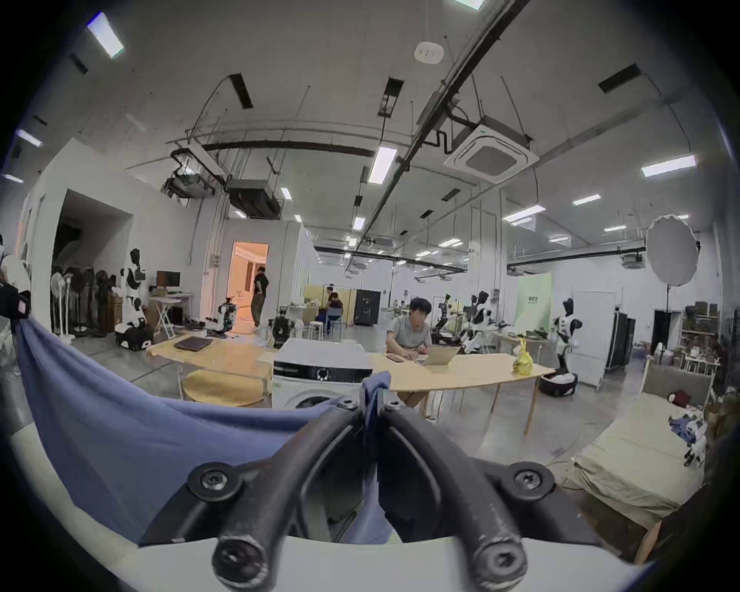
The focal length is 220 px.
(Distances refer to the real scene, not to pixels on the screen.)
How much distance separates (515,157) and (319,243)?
24.757ft

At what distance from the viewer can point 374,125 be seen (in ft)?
10.995

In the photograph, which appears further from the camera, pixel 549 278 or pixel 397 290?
pixel 397 290

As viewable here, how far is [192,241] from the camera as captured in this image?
4484mm

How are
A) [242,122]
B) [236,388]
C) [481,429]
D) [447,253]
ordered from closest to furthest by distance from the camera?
1. [236,388]
2. [481,429]
3. [242,122]
4. [447,253]

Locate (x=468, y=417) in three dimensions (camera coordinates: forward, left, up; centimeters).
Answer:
(213.9, -114.8, -141.1)

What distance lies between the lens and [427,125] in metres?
2.320

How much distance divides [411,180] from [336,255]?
12.716 feet

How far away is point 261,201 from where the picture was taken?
4527 millimetres

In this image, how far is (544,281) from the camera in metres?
3.627

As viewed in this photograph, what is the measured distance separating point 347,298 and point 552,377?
652.2 centimetres

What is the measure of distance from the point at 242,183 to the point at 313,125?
2.137m

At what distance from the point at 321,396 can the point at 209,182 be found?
19.811 ft

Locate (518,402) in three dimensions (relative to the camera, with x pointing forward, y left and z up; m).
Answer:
(2.391, -2.095, -1.501)

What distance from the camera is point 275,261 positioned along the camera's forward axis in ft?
18.722

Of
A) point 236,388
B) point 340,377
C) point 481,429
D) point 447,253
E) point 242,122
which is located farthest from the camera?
point 447,253

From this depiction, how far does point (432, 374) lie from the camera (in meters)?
1.473

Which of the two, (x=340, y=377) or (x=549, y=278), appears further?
(x=549, y=278)

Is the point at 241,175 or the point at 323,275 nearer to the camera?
the point at 241,175

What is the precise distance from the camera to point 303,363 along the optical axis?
1151mm

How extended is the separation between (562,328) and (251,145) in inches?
232.17

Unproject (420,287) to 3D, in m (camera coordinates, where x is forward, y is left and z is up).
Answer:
(8.065, -1.887, 0.314)

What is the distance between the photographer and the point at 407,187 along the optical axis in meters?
6.934
